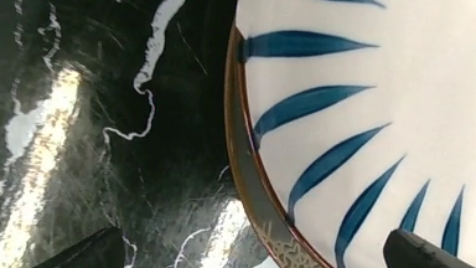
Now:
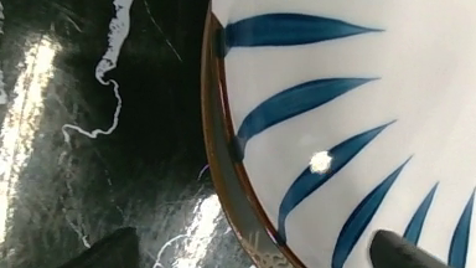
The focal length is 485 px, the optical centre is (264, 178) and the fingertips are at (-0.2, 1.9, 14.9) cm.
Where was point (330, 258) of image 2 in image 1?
[333, 243]
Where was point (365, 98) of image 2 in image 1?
[363, 103]
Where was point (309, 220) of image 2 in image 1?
[315, 208]
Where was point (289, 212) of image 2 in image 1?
[298, 200]
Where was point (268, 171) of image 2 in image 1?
[280, 164]
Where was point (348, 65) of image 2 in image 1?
[349, 74]
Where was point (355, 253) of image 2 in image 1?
[358, 241]
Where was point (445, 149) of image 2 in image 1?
[435, 149]
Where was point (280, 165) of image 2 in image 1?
[290, 159]
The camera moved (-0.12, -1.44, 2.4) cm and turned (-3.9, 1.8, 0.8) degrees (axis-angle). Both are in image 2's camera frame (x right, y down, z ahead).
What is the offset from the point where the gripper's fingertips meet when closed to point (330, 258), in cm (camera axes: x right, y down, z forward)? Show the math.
Same point in image 1: (333, 243)
Lens distortion: small
Without the rotation = (333, 243) rotated by (3.9, -1.8, -0.8) degrees = (318, 209)
Disparity in y = 209 - 258 = -49 px
Pixels from centre = 209 - 178 = 31 px
Depth = (focal length * move down - pixels from centre * move ahead) / disparity = (485 * (-1.44) - 31 * 2.4) / (-49) = (-698.4 - 74.4) / (-49) = -772.8 / (-49) = 15.8 cm
Right of the camera = (x - centre x) * depth / focal length = (330 - 264) * 15.8 / 485 = 2.2 cm
Down from the camera = (y - centre y) * depth / focal length = (258 - 178) * 15.8 / 485 = 2.6 cm
From the fingertips = (right, down, depth) - fingertips = (2.2, 2.6, 15.8) - (-0.2, 1.9, 14.9) = (2.4, 0.7, 0.9) cm
Between the fingers? maybe
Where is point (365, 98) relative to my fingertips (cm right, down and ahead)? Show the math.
Same point in image 1: (363, 103)
Lens distortion: small
Without the rotation = (363, 103) rotated by (3.9, -1.8, -0.8) degrees = (347, 68)
Disparity in y = 68 - 98 = -30 px
Pixels from centre = 68 - 178 = -110 px
Depth = (focal length * move down - pixels from centre * move ahead) / disparity = (485 * (-1.44) - (-110) * 2.4) / (-30) = (-698.4 - (-264)) / (-30) = -434.4 / (-30) = 14.5 cm
Right of the camera = (x - centre x) * depth / focal length = (365 - 264) * 14.5 / 485 = 3.0 cm
Down from the camera = (y - centre y) * depth / focal length = (98 - 178) * 14.5 / 485 = -2.4 cm
From the fingertips = (right, down, depth) - fingertips = (3.0, -2.4, 14.5) - (-0.2, 1.9, 14.9) = (3.2, -4.3, -0.4) cm
Between the fingers? no
